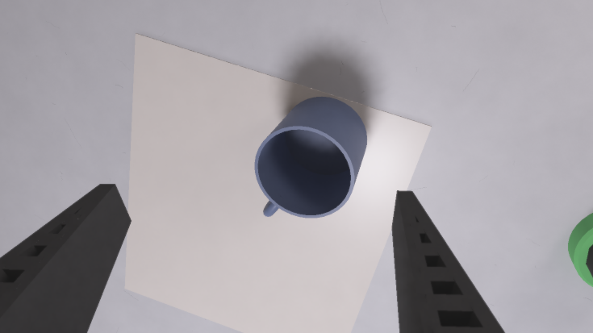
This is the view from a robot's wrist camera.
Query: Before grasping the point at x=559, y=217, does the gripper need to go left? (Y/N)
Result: N.
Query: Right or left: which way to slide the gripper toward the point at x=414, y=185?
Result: Right.
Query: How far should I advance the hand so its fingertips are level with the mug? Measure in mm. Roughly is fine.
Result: 249 mm.
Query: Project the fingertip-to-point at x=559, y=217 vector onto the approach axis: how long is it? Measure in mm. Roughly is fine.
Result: 201 mm.
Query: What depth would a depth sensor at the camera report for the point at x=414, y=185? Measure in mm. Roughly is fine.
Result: 426 mm.
